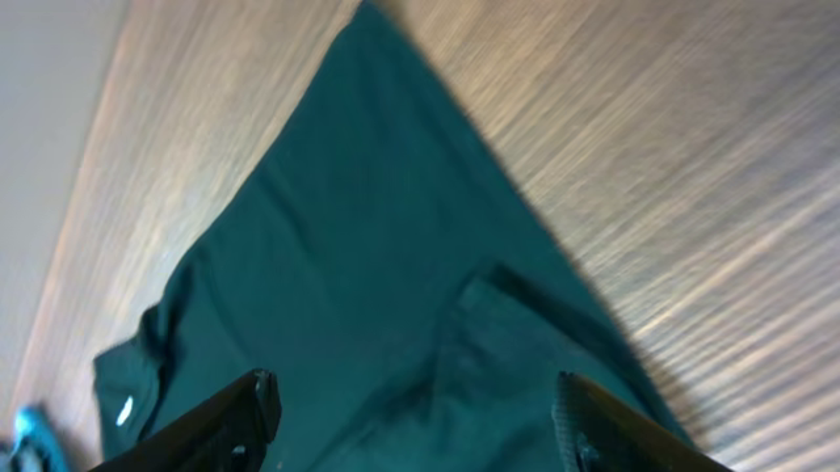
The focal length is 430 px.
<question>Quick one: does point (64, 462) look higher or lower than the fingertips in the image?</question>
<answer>lower</answer>
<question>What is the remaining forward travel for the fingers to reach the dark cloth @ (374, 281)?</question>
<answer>17cm</answer>
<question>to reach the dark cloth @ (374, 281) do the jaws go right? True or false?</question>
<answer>false</answer>
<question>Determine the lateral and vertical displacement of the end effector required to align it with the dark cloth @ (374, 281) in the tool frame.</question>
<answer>left 3cm and down 7cm</answer>
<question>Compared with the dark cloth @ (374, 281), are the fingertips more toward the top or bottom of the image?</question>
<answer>bottom</answer>
